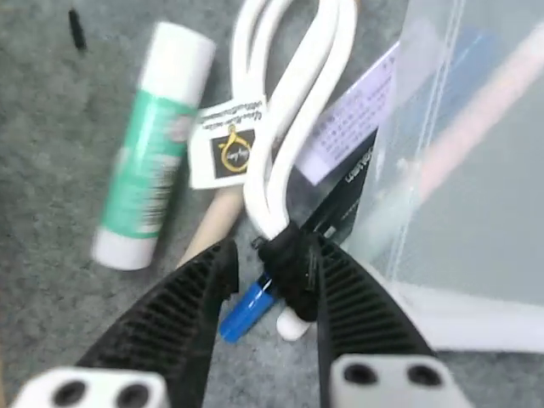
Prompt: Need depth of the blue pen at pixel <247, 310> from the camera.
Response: Around 14.1 centimetres.

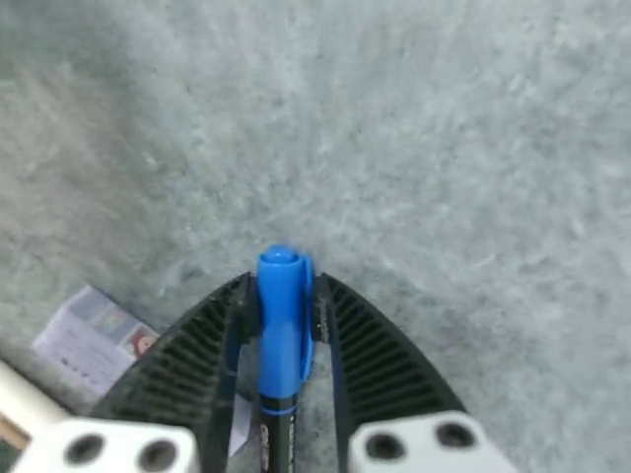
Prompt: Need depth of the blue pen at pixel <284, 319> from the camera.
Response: Around 11.5 centimetres.

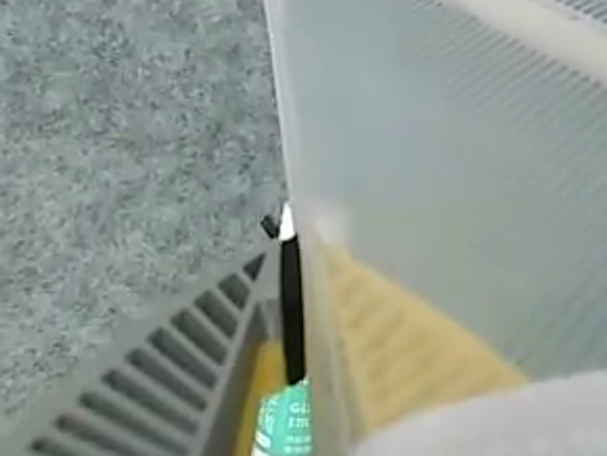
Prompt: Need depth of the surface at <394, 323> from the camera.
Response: Around 8.9 centimetres.

